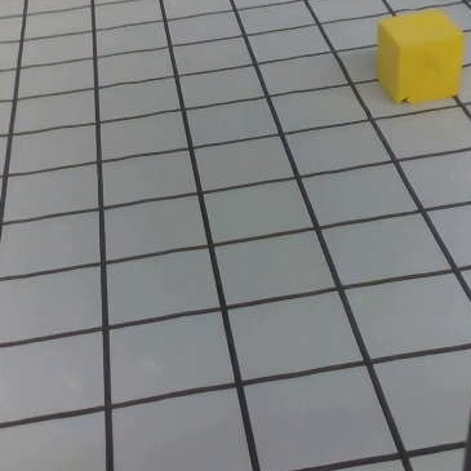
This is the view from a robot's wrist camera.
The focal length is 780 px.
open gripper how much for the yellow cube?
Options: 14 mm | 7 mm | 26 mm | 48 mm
48 mm
